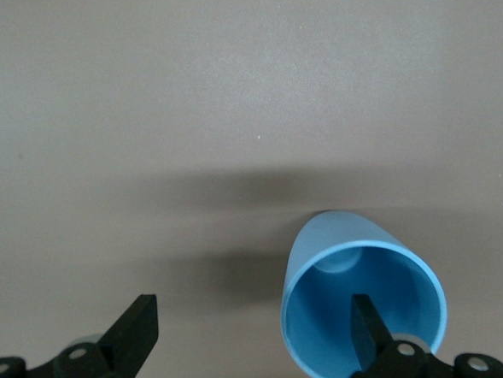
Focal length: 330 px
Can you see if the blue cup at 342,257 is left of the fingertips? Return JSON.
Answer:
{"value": false}
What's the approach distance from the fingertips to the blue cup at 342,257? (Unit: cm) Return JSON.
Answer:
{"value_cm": 10}
